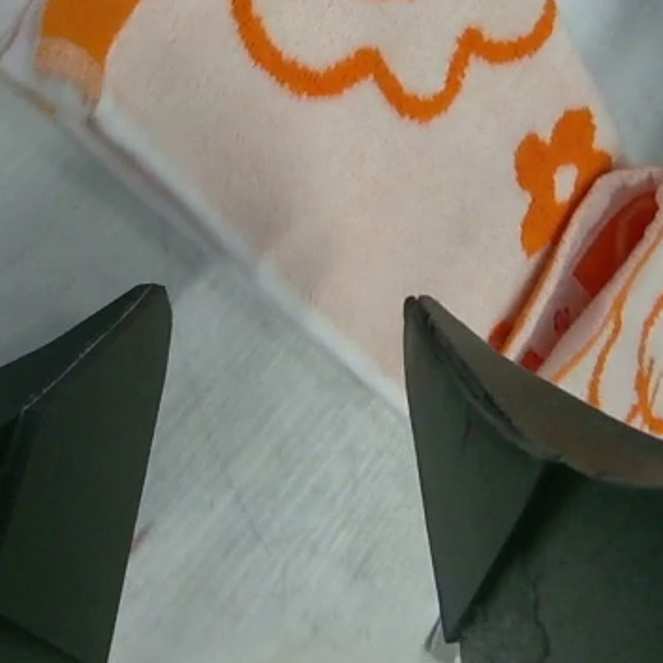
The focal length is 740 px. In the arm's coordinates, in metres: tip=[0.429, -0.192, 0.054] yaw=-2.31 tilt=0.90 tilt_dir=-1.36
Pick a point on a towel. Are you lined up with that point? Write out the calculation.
Towel: pixel (305, 32)
Where the gripper would land if it went straight down: (200, 272)
Offset right in the picture ≈ 0.027 m
Offset up in the picture ≈ 0.057 m
Picture right, in the arm's axes = (cos(yaw), sin(yaw)) = (cos(-2.31), sin(-2.31)) = (-0.674, -0.739)
Picture up, in the arm's axes = (-sin(yaw), cos(yaw)) = (0.739, -0.674)
Move = offset right * picture right + offset up * picture up = 0.027 * (-0.674, -0.739) + 0.057 * (0.739, -0.674) = (0.024, -0.058) m
Target = tip + move = (0.429, -0.192) + (0.024, -0.058) = (0.453, -0.250) m
Length of the move = sqrt(0.024^2 + (-0.058)^2) = 0.063 m
Lined up (within 0.02 m)? 0.063 >= 0.02, so no
